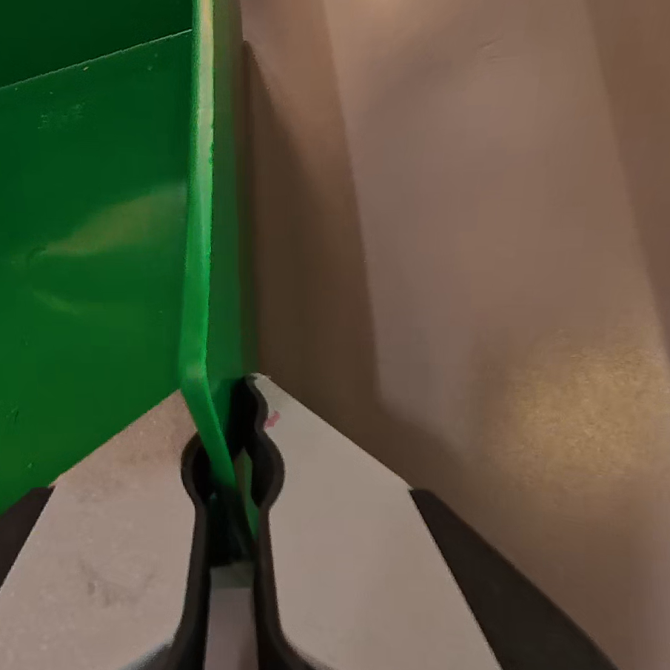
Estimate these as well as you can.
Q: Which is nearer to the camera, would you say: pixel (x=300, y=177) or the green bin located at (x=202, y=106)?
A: green bin located at (x=202, y=106)
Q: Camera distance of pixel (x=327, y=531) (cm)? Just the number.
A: 8
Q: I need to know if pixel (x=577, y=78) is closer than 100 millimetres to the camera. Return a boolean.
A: False
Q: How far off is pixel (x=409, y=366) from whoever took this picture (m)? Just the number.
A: 0.21
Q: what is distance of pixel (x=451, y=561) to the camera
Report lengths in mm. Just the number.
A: 82
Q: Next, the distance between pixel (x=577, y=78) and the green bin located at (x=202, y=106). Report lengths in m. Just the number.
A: 0.19
